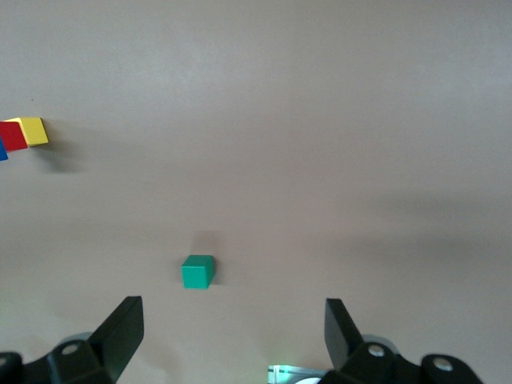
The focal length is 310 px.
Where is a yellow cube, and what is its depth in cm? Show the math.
Position in the image: (33, 128)
Opposite edges: (23, 117), (31, 146)
Apparent span = √((31 - 23)² + (146 - 117)²) = 30 px
Physical span ≈ 5.4 cm
Distance from the camera = focal length · physical span / apparent span = 310 · 5.4 / 30 = 55.8 cm
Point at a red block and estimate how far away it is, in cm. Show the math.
Position in the image: (11, 135)
Opposite edges: (6, 122), (16, 149)
Apparent span = √((16 - 6)² + (149 - 122)²) = 29 px
Physical span ≈ 4.9 cm
Distance from the camera = focal length · physical span / apparent span = 310 · 4.9 / 29 = 52.4 cm
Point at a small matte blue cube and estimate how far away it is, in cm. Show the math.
Position in the image: (198, 268)
Opposite edges: (197, 255), (197, 288)
Apparent span = 288 - 255 = 33 px
Physical span ≈ 6.3 cm
Distance from the camera = focal length · physical span / apparent span = 310 · 6.3 / 33 = 59.2 cm
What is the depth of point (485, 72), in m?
0.49
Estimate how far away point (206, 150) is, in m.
0.57
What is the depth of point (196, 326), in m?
0.68
